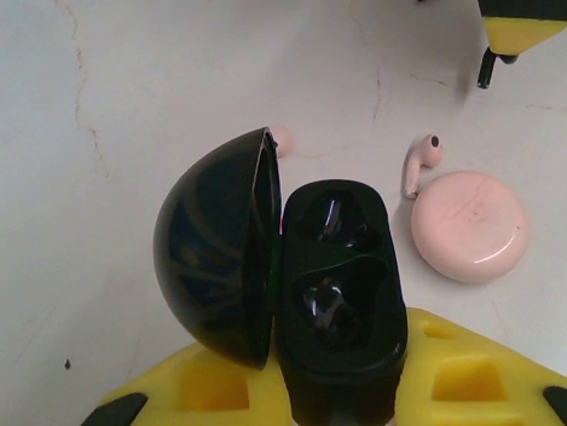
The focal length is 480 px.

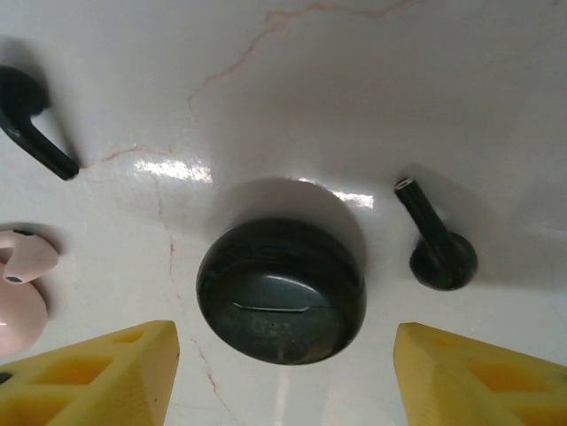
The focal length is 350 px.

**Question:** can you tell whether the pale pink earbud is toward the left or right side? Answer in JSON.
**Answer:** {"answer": "left"}

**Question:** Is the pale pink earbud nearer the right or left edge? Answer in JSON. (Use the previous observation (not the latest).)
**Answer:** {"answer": "right"}

